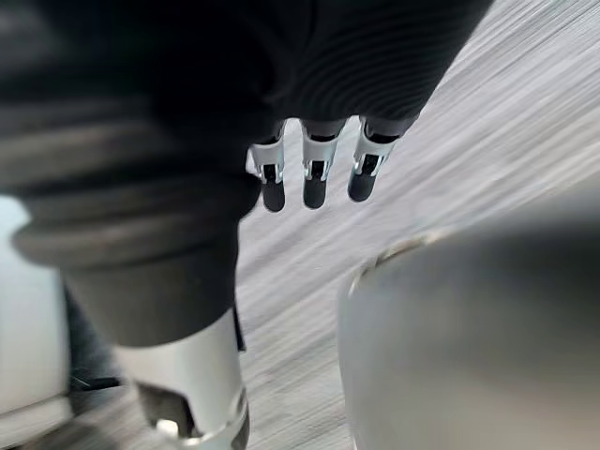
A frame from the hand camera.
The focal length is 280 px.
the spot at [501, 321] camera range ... 14.7 cm
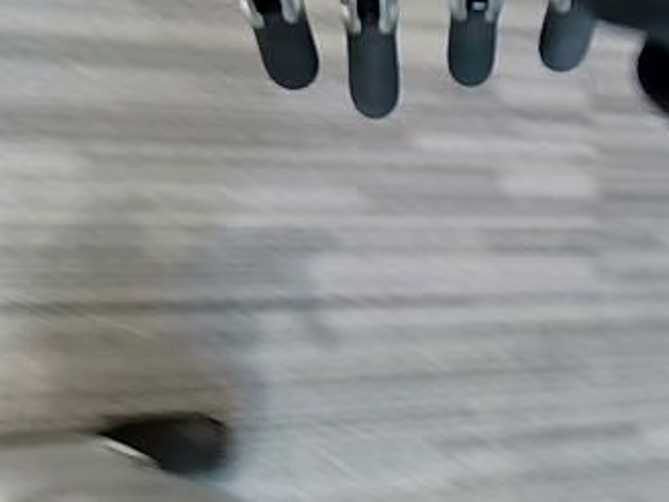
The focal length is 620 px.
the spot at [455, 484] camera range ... 56.7 cm
